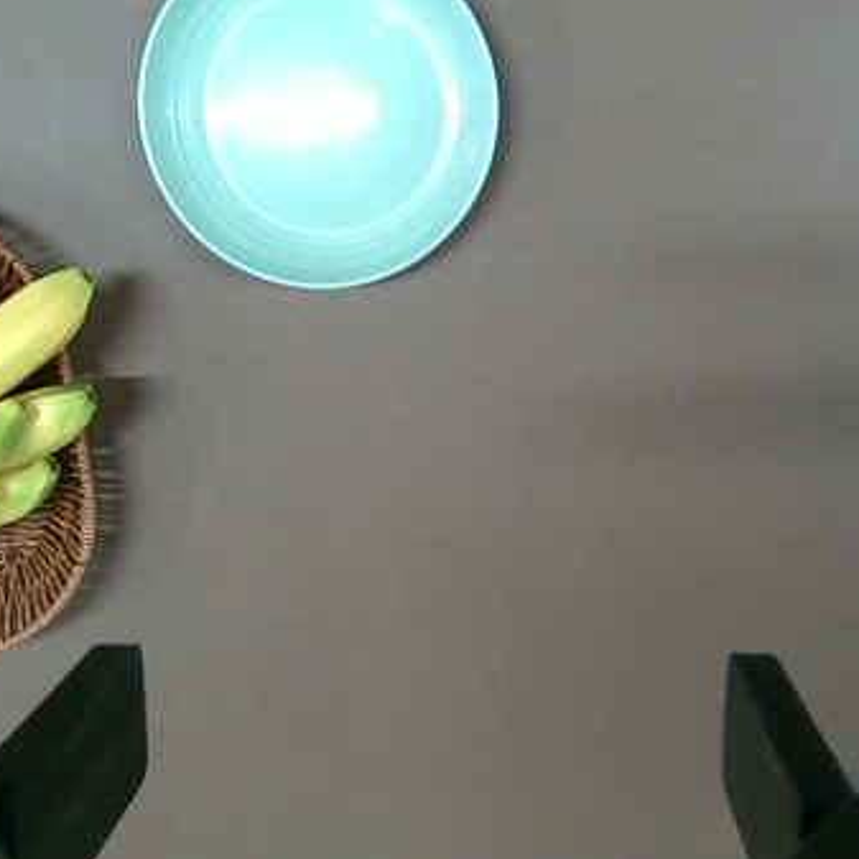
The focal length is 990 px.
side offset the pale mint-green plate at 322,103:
3.6 in left.
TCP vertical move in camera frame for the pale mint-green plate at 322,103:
Up.
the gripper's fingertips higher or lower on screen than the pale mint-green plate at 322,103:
Lower.
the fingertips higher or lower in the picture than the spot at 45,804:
Higher.
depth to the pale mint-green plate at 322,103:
22.0 in.
